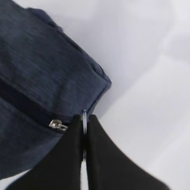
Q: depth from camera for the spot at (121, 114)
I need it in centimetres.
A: 28.7 cm
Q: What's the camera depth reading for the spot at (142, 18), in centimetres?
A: 30.3 cm
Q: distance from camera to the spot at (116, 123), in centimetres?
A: 28.7 cm
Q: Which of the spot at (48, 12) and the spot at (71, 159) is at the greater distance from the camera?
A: The spot at (48, 12)
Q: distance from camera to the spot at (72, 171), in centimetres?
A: 6.6 cm
